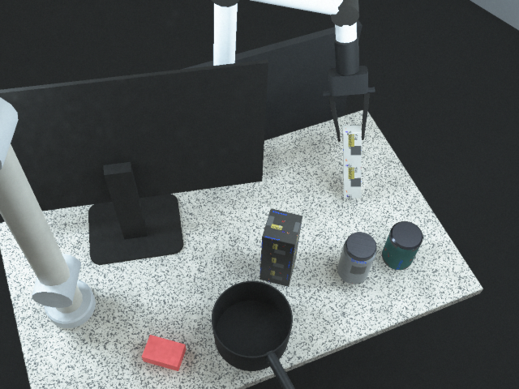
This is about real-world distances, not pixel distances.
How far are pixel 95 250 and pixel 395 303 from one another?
2.328 ft

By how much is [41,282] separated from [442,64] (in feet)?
8.022

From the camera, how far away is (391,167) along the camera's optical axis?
65.31 inches

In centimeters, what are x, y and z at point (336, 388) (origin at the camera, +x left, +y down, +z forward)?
(-27.5, 69.0, 225.2)

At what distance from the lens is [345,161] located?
4.931 feet

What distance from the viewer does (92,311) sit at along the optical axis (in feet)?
4.632

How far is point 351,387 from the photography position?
2255 millimetres

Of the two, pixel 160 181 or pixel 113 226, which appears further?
pixel 113 226

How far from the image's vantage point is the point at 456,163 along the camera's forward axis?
2.806 meters

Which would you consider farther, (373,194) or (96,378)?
(373,194)

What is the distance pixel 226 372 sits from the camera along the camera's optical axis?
1.354 m

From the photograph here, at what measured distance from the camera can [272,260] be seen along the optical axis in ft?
4.517

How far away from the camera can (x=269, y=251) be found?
1.347 m

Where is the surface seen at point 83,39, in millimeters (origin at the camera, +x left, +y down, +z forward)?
(882, -776, 3167)

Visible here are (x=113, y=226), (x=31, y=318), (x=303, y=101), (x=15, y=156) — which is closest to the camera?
(x=15, y=156)

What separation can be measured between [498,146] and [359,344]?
46.17 inches

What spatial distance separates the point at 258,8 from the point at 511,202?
5.260ft
